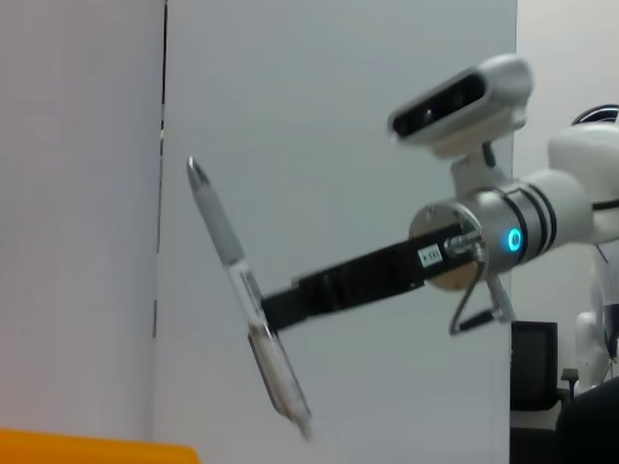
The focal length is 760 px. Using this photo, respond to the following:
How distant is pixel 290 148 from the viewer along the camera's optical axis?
0.860 m

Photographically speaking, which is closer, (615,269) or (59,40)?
(59,40)

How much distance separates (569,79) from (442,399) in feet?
7.373

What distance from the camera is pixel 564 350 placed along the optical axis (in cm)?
266.7

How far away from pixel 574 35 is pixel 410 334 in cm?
229.4

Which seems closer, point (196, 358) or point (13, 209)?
point (13, 209)

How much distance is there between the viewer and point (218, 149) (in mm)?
882

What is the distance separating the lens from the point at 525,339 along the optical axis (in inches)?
104.11

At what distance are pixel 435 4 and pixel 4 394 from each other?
57.4 cm

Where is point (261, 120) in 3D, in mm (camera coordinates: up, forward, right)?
(128, 870, -54)

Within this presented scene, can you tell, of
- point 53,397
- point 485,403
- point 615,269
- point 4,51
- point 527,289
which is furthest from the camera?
point 527,289

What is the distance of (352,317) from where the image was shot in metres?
0.835

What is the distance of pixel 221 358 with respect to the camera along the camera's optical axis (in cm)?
86.9

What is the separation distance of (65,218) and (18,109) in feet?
0.381

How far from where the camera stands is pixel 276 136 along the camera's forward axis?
34.04 inches

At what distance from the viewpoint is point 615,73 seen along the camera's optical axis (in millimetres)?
2736

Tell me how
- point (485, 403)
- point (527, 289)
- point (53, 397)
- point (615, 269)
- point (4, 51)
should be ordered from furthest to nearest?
point (527, 289)
point (615, 269)
point (485, 403)
point (53, 397)
point (4, 51)

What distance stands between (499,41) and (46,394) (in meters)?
0.570

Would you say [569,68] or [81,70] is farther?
[569,68]

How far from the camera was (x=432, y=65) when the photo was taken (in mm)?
823

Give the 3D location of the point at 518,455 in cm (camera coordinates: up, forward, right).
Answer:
(-69.2, 237.5, 64.5)

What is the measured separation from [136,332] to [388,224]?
30.4 centimetres

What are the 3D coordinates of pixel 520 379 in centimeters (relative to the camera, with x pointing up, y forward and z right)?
(-51.0, 264.2, 72.9)
